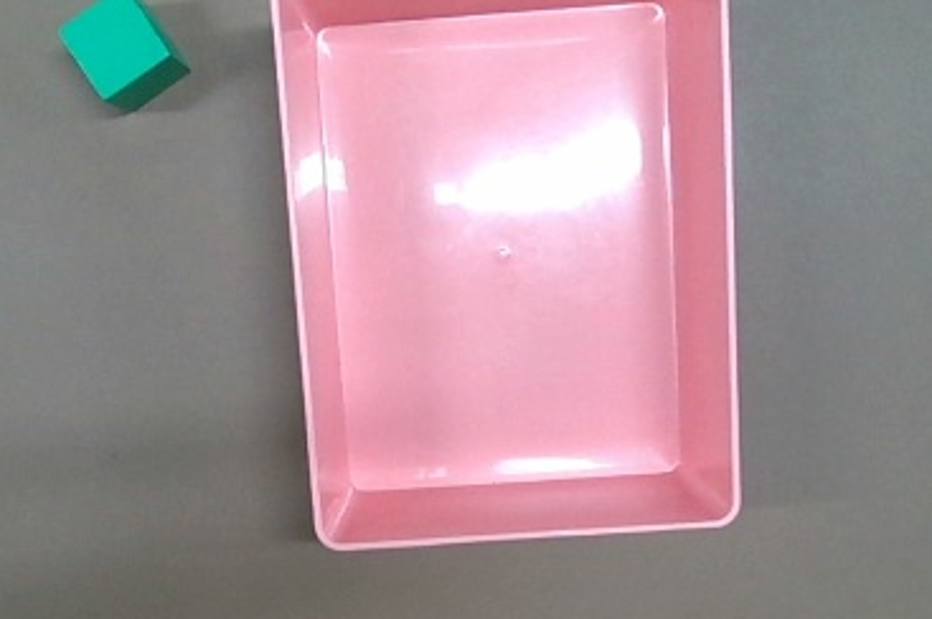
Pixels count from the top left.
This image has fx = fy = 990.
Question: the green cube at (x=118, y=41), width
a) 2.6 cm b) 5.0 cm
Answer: b) 5.0 cm

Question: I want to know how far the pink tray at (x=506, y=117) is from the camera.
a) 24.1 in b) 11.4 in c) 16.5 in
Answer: a) 24.1 in

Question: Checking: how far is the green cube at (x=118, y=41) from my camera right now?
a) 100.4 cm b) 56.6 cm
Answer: b) 56.6 cm

